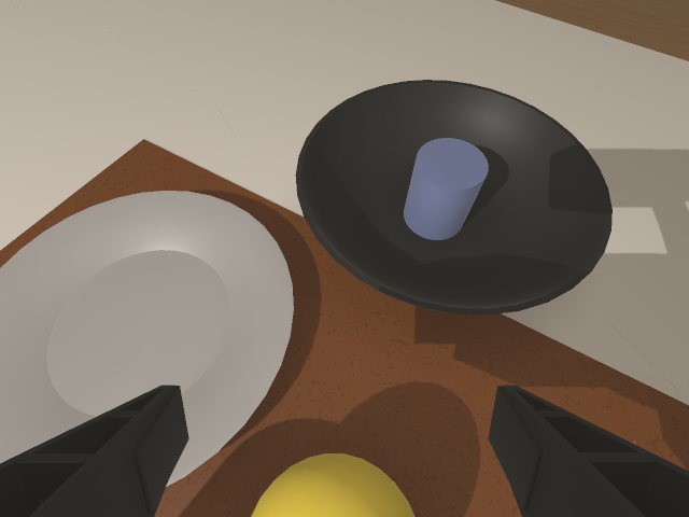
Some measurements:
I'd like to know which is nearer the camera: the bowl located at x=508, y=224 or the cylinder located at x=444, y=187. The cylinder.
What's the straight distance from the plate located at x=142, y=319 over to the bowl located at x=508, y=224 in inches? 8.9 inches.
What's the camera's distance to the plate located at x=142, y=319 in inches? 7.8 inches.
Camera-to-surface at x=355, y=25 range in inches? 14.5 inches.
